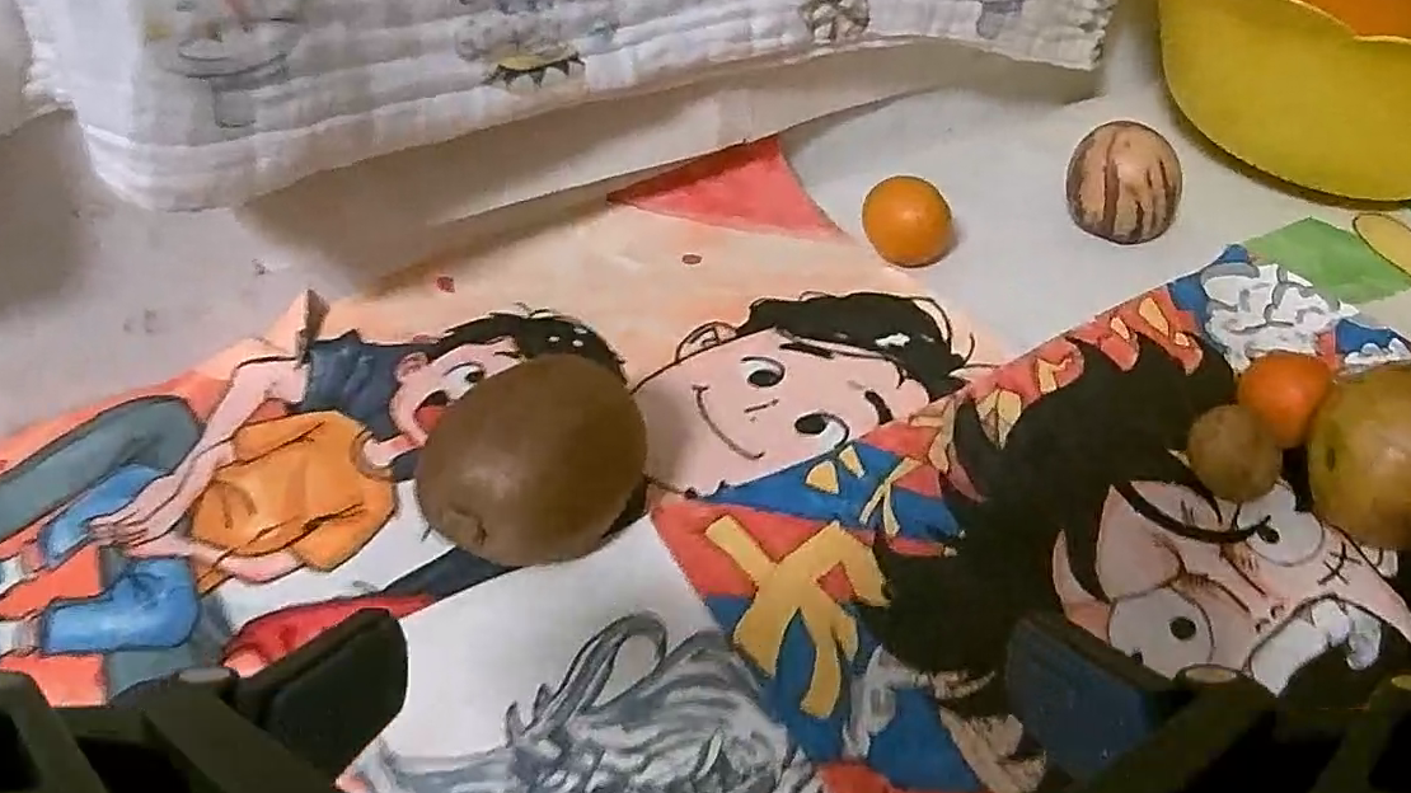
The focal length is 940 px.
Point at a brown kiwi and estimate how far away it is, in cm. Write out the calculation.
Position in the image: (531, 469)
Opposite edges: (470, 552), (600, 366)
Span in the image = √((600 - 470)² + (552 - 366)²) = 227 px
Actual span ≈ 6.1 cm
Distance from the camera = focal length × actual span / span in the image = 940 × 6.1 / 227 = 25.3 cm
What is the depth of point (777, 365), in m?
0.31
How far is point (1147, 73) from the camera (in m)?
0.47
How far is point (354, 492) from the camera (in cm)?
27.9
